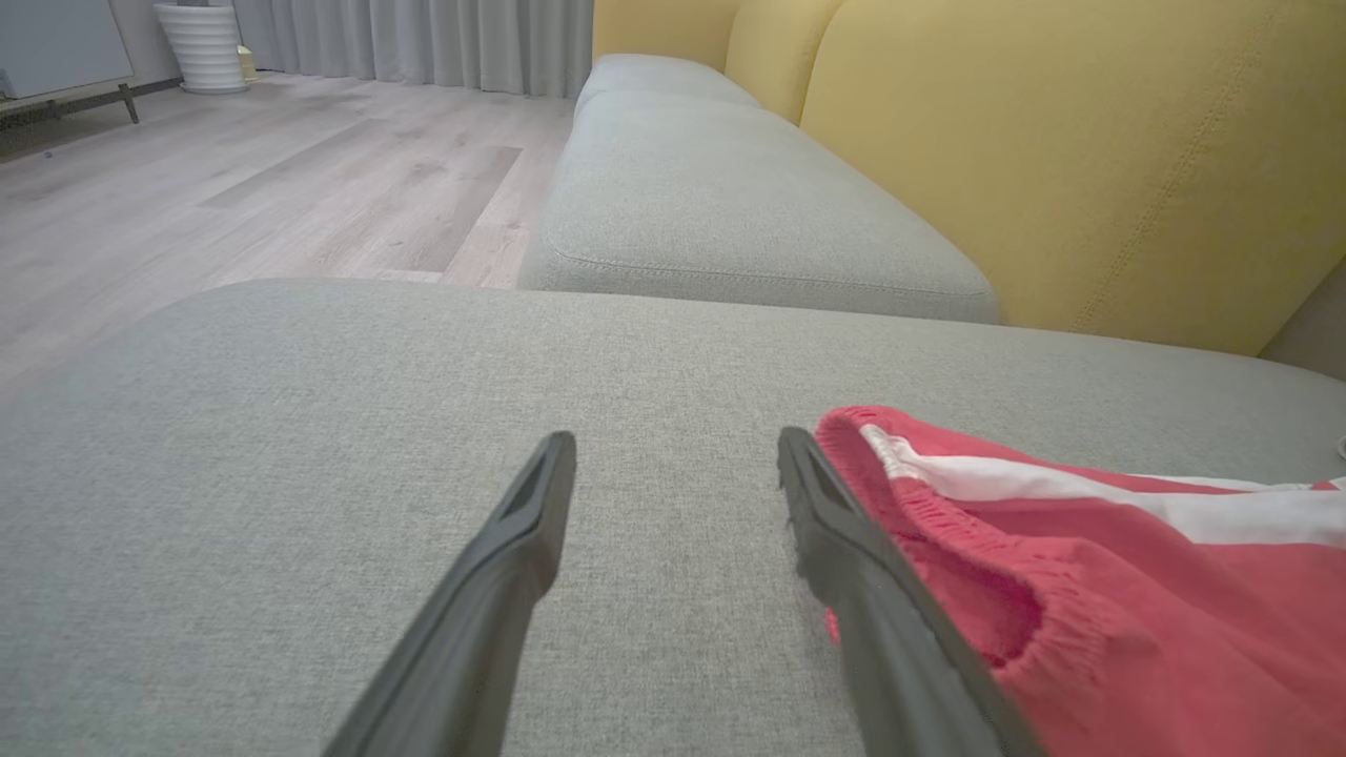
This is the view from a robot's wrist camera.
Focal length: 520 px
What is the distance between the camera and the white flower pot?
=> 226.4 centimetres
